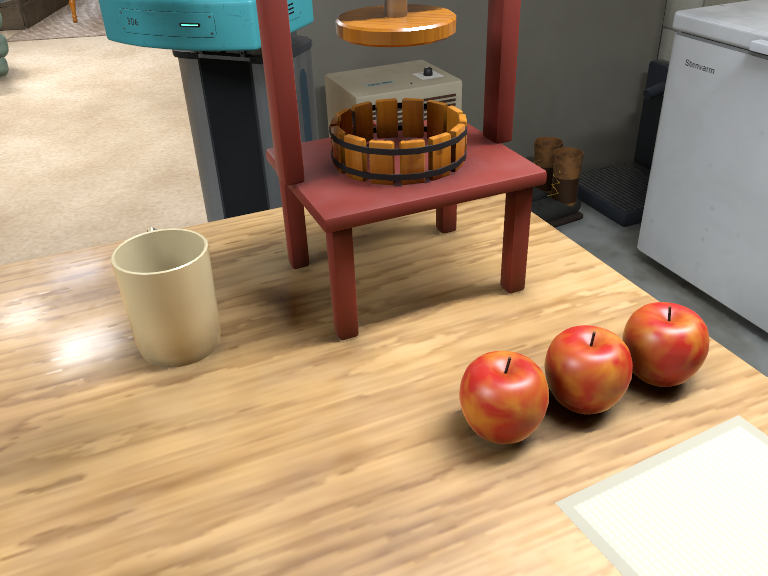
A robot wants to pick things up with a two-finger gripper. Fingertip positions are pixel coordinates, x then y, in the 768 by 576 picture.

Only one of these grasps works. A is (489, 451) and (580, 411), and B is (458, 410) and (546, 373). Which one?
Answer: B

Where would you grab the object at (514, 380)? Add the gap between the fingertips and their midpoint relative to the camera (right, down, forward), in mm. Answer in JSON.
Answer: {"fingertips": [[449, 387], [560, 398]], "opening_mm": 90, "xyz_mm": [98, 86, 588]}

